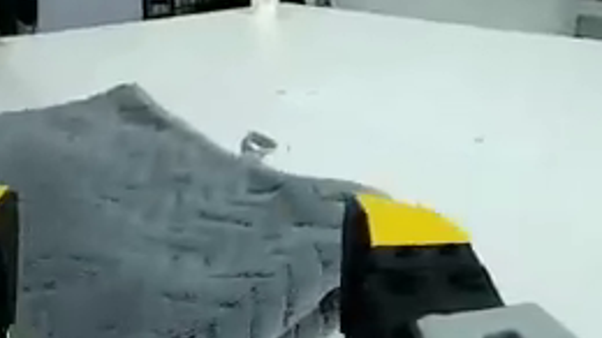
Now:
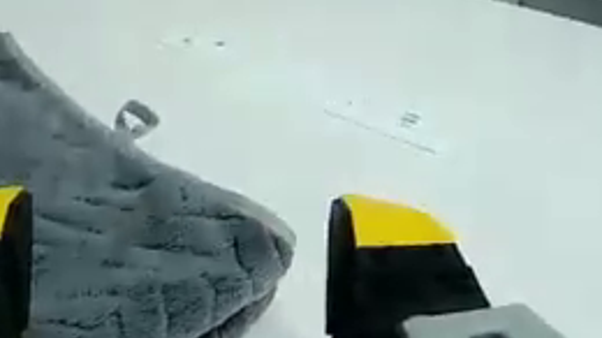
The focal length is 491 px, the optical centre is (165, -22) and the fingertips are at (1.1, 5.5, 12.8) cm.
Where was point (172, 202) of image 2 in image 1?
[308, 199]
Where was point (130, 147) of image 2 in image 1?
[259, 164]
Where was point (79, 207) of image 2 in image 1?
[227, 208]
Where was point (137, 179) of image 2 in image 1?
[270, 186]
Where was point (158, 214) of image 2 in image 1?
[298, 208]
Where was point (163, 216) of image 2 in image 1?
[299, 207]
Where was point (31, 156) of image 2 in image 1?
[177, 177]
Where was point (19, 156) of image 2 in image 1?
[167, 178]
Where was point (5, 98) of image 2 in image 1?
[143, 136]
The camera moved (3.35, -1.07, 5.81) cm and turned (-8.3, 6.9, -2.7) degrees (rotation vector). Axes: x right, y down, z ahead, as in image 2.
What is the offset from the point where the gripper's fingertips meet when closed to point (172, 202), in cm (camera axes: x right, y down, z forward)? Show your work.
Match in image 1: (308, 199)
Lens distortion: too large to triangulate
Depth ≈ 17.4 cm
Right of the camera ≈ 0.3 cm
Down from the camera ≈ 8.6 cm
Offset = (right, down, depth) - fingertips = (0.3, 8.6, 17.4) - (1.1, 5.5, 12.8) = (-0.8, 3.1, 4.6) cm
Between the fingers? no
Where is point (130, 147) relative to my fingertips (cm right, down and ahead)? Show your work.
Match in image 1: (259, 164)
Lens distortion: too large to triangulate
Depth ≈ 22.6 cm
Right of the camera ≈ -1.7 cm
Down from the camera ≈ 8.1 cm
Offset = (right, down, depth) - fingertips = (-1.7, 8.1, 22.6) - (1.1, 5.5, 12.8) = (-2.8, 2.6, 9.8) cm
Between the fingers? no
